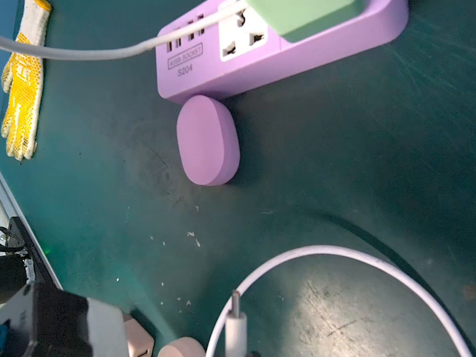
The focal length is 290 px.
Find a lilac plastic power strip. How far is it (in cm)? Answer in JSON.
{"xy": [264, 54], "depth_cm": 16.7}
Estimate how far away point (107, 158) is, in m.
0.32
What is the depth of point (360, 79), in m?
0.16
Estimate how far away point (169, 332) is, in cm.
26.0
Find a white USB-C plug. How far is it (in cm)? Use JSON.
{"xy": [235, 338], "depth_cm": 9.1}
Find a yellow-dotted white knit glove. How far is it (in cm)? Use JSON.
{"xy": [22, 81], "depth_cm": 44.2}
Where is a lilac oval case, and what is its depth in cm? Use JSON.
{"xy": [208, 140], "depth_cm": 19.9}
